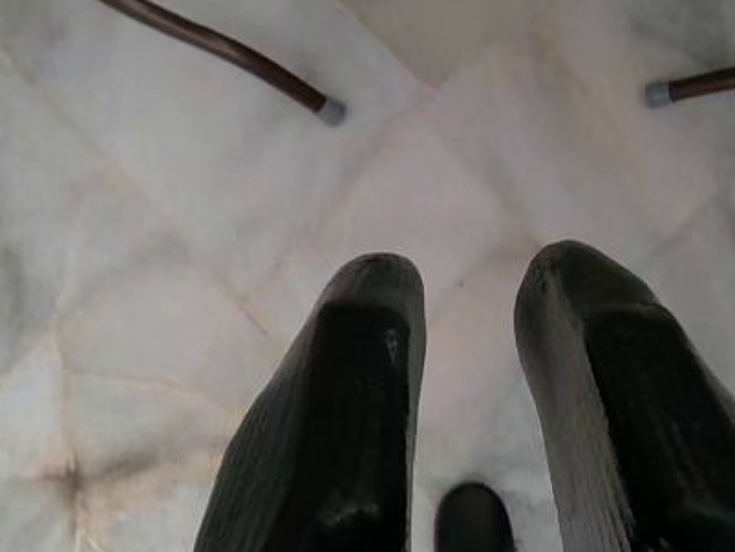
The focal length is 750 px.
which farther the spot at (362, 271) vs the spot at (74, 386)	The spot at (74, 386)
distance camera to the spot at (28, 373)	0.74 m
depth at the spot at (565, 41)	0.79 m
